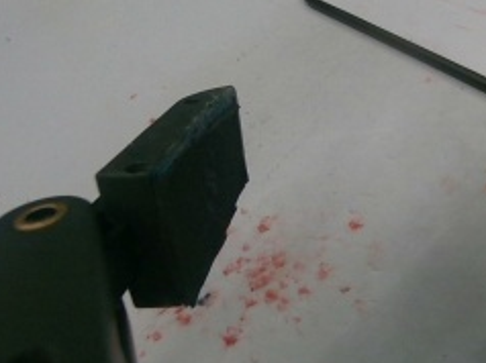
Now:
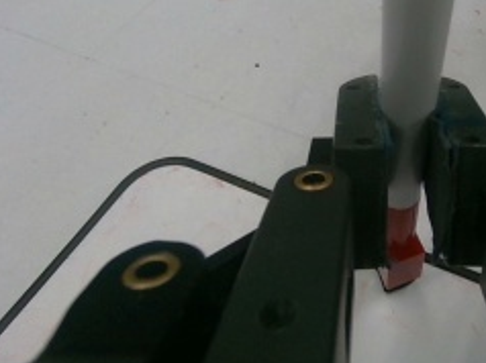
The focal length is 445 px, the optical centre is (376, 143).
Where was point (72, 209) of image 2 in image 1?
out of view
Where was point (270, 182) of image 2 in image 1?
out of view
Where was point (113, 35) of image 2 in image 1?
out of view
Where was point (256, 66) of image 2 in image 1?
out of view
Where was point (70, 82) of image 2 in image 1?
out of view
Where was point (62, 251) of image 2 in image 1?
out of view
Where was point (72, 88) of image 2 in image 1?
out of view
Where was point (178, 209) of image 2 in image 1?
out of view
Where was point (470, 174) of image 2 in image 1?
on the gripper
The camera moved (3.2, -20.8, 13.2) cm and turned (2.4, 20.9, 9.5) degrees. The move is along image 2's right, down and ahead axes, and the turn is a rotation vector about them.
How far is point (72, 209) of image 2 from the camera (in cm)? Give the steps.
Match in image 1: out of view, so can't triangulate
Depth ≈ 15.9 cm
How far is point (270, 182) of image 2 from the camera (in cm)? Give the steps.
Match in image 1: out of view, so can't triangulate
Depth ≈ 16.4 cm
